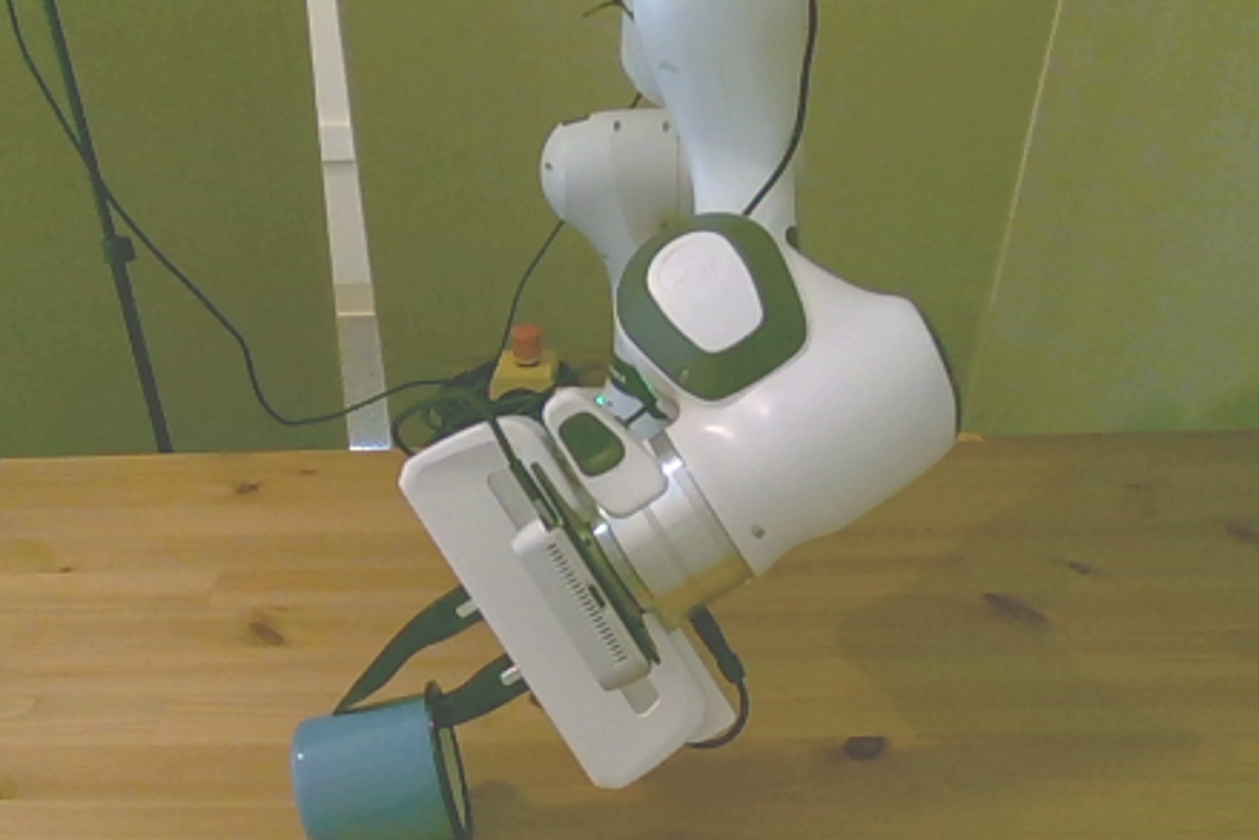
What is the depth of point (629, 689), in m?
0.566
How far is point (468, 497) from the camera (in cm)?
56.0
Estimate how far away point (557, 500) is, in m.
0.547
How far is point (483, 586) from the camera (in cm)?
56.5
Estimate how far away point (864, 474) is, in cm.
51.4
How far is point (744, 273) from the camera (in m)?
0.532
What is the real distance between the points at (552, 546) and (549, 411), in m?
0.069
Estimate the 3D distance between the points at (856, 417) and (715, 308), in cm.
8.3
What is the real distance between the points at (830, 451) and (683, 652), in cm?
12.2
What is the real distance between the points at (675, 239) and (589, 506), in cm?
13.9
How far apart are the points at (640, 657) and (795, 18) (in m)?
0.368
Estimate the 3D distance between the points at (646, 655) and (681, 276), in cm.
18.5
